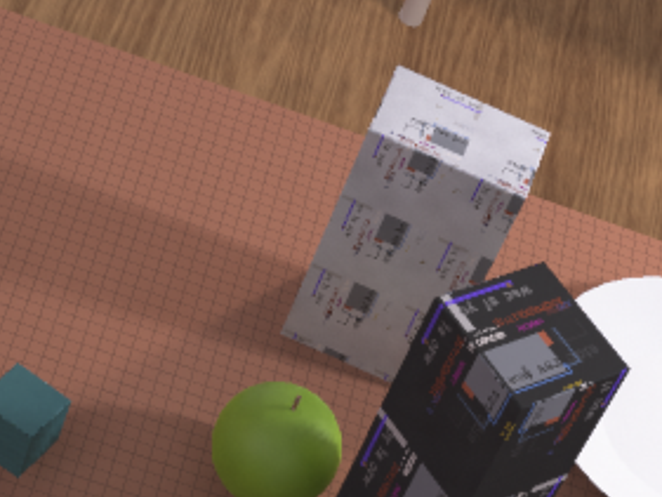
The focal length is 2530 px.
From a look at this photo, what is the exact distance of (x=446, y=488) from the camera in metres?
1.18

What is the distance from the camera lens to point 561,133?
292.2 cm

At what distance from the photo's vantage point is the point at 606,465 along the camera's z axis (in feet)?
4.54

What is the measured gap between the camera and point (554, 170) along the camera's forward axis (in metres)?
2.87
